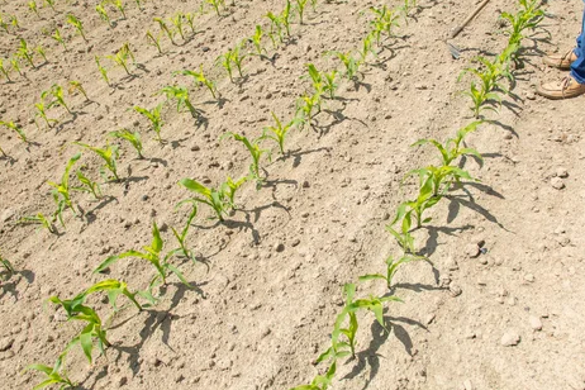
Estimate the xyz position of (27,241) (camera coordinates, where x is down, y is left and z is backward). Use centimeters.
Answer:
(33, 190, -309)

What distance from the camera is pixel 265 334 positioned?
91.6 inches

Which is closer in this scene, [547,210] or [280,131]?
[547,210]

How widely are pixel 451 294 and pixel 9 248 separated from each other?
117 inches

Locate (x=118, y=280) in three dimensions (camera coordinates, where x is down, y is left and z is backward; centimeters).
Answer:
(53, 108, -267)

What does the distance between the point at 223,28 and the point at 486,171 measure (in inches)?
147

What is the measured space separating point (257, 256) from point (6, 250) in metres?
1.81

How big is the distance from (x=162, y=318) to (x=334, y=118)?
84.2 inches

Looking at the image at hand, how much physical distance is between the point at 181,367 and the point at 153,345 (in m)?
0.23

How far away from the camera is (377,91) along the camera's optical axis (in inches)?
152

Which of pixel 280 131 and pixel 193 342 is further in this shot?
pixel 280 131

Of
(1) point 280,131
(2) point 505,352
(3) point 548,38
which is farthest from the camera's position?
(3) point 548,38

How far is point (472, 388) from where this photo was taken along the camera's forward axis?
6.49 feet

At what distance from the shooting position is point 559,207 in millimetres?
2661

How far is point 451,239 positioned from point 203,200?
64.0 inches

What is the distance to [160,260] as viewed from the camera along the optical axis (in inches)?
109

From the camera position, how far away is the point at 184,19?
5.55m

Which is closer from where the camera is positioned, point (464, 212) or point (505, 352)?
point (505, 352)

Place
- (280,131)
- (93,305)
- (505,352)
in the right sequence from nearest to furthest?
(505,352), (93,305), (280,131)

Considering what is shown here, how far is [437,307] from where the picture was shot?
2296 millimetres

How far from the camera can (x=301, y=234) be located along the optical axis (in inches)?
111

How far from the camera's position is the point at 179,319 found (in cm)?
246

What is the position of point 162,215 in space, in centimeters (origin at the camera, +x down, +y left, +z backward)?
(15, 94, -308)
